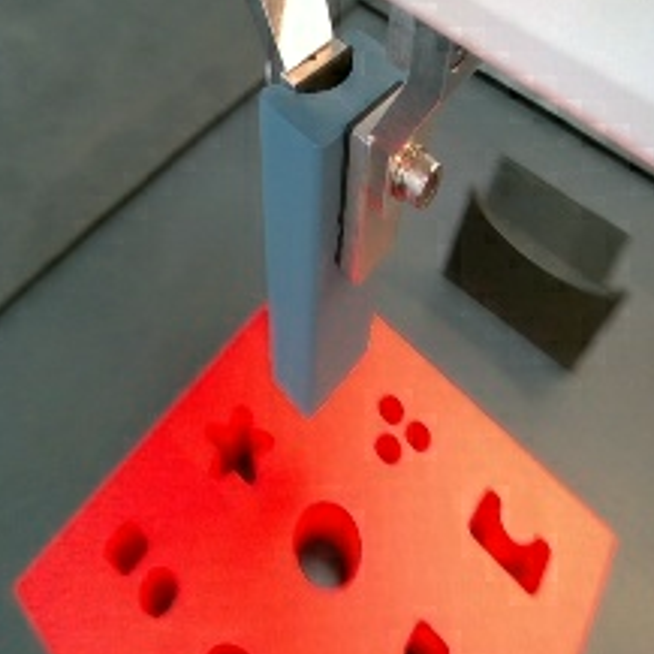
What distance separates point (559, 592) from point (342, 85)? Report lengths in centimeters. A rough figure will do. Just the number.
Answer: 23
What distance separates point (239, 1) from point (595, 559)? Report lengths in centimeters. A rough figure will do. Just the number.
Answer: 47
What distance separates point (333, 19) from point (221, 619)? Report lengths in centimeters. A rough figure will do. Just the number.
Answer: 52
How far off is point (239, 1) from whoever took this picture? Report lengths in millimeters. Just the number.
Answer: 478
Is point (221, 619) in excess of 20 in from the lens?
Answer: No.
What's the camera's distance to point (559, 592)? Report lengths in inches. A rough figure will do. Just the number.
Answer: 10
